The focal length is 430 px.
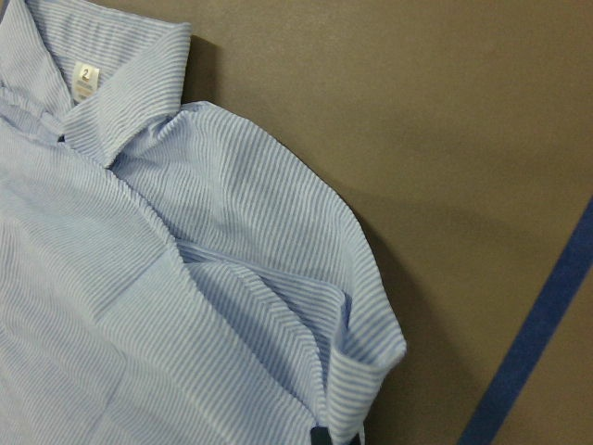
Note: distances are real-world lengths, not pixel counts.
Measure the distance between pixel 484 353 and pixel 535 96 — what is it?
99mm

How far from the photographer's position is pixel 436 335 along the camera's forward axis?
6.83 inches

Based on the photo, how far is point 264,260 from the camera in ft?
0.66

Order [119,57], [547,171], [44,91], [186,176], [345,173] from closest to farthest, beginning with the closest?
[547,171] < [345,173] < [186,176] < [119,57] < [44,91]

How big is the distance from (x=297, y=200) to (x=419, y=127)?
0.06 metres

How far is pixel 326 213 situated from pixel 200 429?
11.7cm

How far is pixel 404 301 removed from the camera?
0.18m

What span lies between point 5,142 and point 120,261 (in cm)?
15.4

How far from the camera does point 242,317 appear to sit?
195 mm

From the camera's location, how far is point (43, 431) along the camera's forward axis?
256mm

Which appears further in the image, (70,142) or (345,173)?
(70,142)

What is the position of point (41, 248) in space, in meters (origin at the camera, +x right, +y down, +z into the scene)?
(-0.153, 0.017, 0.255)

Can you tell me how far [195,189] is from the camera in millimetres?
220

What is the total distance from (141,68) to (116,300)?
0.13 meters

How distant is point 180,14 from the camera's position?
23.6 centimetres

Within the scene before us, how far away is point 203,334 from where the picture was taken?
191mm

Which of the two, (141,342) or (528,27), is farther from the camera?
(141,342)

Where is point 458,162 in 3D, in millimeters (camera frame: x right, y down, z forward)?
(63, -23, 169)

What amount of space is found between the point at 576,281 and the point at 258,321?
4.98 inches

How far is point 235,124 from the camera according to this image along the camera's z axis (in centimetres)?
20.3

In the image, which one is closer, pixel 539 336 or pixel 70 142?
pixel 539 336

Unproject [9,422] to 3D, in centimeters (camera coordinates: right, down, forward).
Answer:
(-18.9, 13.2, 27.9)

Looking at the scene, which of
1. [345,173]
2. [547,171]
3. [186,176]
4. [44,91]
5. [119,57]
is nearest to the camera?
[547,171]
